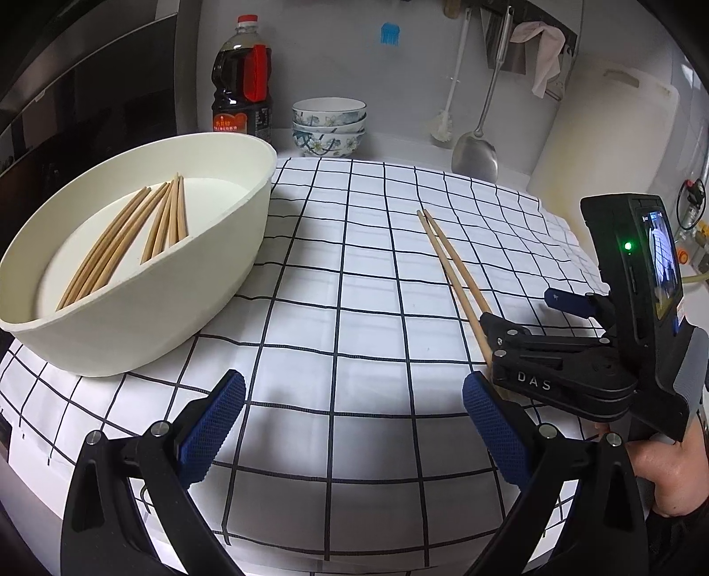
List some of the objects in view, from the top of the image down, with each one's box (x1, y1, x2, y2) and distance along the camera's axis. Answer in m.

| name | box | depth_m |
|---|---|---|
| metal spatula | [452, 6, 514, 183] | 0.385 |
| white brush | [430, 8, 472, 142] | 0.419 |
| floral ceramic bowl | [292, 97, 366, 127] | 0.310 |
| floral ceramic bowl | [292, 115, 366, 134] | 0.348 |
| floral ceramic bowl | [293, 129, 365, 158] | 0.353 |
| wooden chopstick | [168, 174, 179, 246] | 0.187 |
| wooden chopstick | [178, 175, 188, 241] | 0.198 |
| wooden chopstick | [151, 180, 175, 258] | 0.175 |

